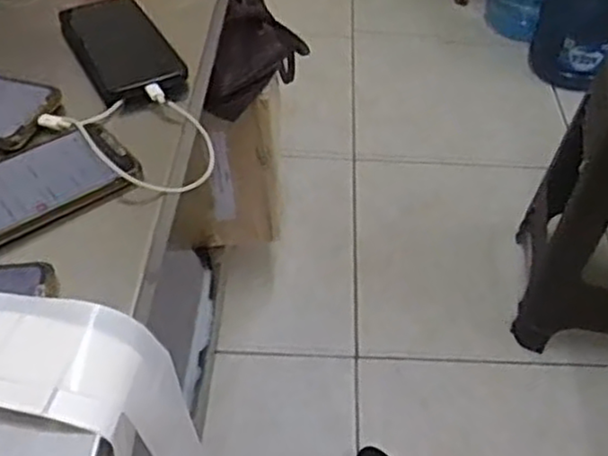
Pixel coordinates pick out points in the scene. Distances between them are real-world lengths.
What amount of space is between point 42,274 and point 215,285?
86.0 cm

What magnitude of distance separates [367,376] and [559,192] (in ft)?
1.832

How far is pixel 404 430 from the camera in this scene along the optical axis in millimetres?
1333

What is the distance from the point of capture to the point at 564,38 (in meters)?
2.090

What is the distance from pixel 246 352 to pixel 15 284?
38.80 inches

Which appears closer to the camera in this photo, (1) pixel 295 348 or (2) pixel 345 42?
(1) pixel 295 348

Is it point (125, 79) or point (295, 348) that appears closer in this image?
point (125, 79)

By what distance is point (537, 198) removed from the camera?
5.179 feet

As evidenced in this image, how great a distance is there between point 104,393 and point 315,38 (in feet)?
5.818

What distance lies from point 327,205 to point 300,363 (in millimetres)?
395

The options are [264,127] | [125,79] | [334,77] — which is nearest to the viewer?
[125,79]

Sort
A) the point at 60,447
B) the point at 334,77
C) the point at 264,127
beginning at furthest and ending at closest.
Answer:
the point at 334,77
the point at 264,127
the point at 60,447

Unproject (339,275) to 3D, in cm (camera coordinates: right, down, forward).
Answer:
(8.1, 10.3, 159.3)

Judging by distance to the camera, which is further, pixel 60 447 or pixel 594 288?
pixel 594 288

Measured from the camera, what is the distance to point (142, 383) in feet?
1.593

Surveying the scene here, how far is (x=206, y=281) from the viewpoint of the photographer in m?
1.348

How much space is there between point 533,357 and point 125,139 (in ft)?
3.401

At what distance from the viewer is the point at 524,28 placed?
225.1cm

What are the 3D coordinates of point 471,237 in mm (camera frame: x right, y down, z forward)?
(383, 21, 1630)

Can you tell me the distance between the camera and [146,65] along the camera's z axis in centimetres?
66.8

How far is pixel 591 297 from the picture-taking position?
146.6cm

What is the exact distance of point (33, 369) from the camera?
1.496 ft

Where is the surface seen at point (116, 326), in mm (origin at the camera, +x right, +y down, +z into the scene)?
(-123, 64, 484)
